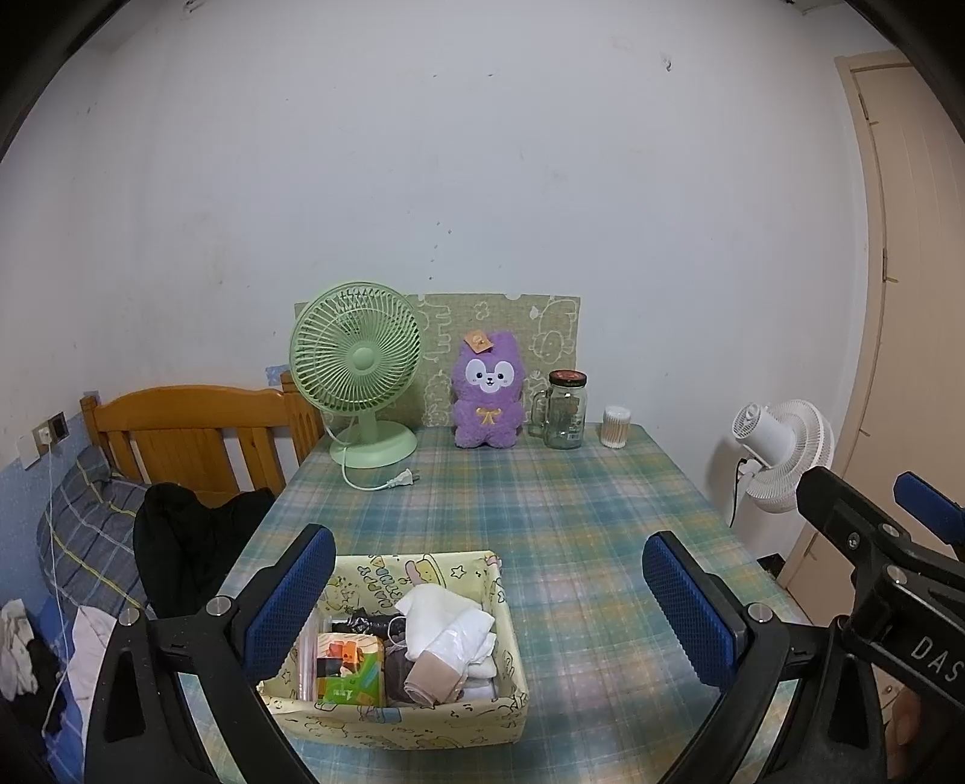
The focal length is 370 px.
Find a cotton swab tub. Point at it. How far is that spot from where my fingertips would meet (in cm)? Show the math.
Where the fingertips would meet: at (485, 518), depth ≈ 13.1 cm
Cotton swab tub: at (616, 427), depth ≈ 69.8 cm
Forward = object depth - fingertip depth = 69.8 - 13.1 = 56.7 cm
Right of the fingertips ≈ 25.4 cm
Down from the fingertips ≈ -2.4 cm
Total distance = √(forward² + right² + down²) = √(56.7² + 25.4² + (-2.4)²) = 62.2 cm
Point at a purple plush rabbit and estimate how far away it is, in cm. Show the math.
Location: (487, 395)
Opposite edges: (452, 390), (522, 390)
Span in pixels = 522 - 452 = 70 px
True span ≈ 13.3 cm
Depth = focal length · true span / span in pixels = 370 · 13.3 / 70 = 70.3 cm
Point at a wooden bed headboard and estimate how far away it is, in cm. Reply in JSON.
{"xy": [199, 428], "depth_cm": 73.2}
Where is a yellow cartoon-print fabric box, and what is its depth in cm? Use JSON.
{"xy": [417, 717], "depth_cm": 17.2}
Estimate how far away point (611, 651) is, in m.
0.306
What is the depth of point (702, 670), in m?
0.062
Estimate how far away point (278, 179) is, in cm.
56.2
